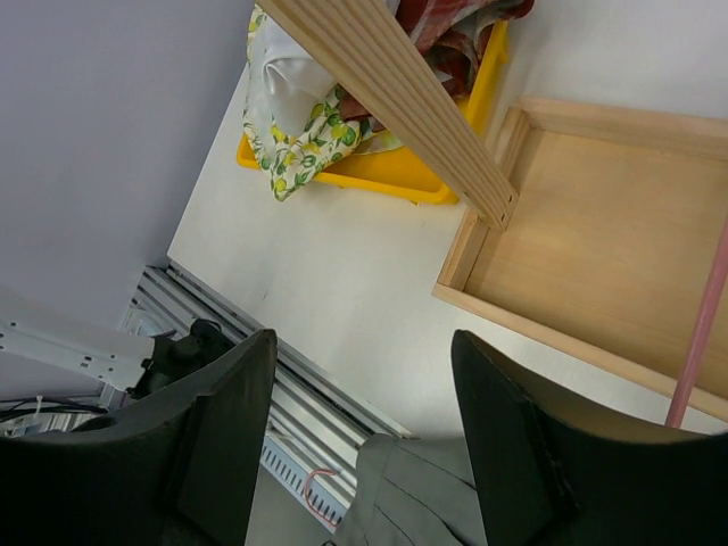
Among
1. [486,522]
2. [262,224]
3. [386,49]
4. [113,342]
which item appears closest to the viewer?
[486,522]

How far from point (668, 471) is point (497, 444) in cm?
5.3

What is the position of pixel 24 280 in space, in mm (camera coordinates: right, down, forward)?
(-563, 4, 721)

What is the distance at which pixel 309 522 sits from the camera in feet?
1.914

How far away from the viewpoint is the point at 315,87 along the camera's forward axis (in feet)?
1.636

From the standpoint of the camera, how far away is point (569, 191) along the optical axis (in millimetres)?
476

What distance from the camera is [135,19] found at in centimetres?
69.0

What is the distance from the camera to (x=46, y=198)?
2.284 ft

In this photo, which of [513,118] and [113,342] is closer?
[513,118]

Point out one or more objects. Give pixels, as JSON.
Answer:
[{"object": "thin pink hanger hook", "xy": [322, 472]}]

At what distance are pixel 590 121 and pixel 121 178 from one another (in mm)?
734

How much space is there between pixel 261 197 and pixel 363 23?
53.1cm

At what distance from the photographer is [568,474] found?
2.51 inches

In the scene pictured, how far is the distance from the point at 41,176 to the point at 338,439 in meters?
0.602

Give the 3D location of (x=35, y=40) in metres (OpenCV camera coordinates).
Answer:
(-0.461, -0.329, 0.611)

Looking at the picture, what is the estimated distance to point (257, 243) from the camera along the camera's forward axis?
2.369 feet

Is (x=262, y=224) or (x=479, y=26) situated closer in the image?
(x=479, y=26)

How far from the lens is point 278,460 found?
62.7 centimetres
